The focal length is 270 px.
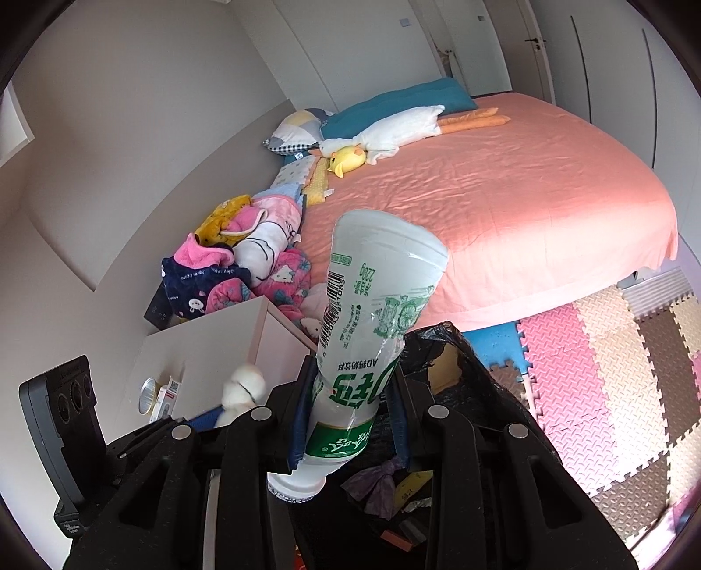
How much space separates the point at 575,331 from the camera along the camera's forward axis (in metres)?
0.79

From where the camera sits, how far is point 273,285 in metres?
0.77

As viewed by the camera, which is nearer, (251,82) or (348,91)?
(251,82)

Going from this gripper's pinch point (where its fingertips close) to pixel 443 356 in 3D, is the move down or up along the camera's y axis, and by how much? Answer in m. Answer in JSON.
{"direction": "down", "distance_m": 0.065}

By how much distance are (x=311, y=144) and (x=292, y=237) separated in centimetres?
94.4

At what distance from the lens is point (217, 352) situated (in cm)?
43.0

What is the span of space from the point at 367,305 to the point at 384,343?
1.3cm

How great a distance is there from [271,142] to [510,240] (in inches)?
62.28

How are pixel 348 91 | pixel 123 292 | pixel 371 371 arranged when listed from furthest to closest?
1. pixel 348 91
2. pixel 123 292
3. pixel 371 371

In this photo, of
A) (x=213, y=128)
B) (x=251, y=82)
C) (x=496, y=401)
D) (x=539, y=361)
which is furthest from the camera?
(x=251, y=82)

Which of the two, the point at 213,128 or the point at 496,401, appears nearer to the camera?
the point at 496,401

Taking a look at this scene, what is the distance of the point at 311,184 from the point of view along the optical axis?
4.258ft

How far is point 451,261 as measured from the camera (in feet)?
2.51

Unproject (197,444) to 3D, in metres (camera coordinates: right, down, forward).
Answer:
(-0.045, 0.043, 0.060)

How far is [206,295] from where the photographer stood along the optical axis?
25.90 inches

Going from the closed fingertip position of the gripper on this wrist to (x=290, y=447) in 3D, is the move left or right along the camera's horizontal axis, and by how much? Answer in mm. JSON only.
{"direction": "left", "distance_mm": 18}

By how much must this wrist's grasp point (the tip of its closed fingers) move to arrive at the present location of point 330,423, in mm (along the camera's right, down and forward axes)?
(-8, 8, -43)

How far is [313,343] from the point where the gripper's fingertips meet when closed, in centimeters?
48.1

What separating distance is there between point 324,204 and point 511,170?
0.84 metres

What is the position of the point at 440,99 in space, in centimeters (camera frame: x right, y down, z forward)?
(55.9, -122.0, 128.3)

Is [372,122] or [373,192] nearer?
[373,192]

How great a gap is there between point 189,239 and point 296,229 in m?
0.47

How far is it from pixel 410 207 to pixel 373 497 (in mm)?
903

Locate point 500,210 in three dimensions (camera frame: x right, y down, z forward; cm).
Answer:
(48.1, -27.4, 74.3)

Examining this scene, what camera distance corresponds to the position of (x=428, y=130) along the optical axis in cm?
122.4

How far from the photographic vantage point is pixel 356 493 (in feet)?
1.42

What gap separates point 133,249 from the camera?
0.63m
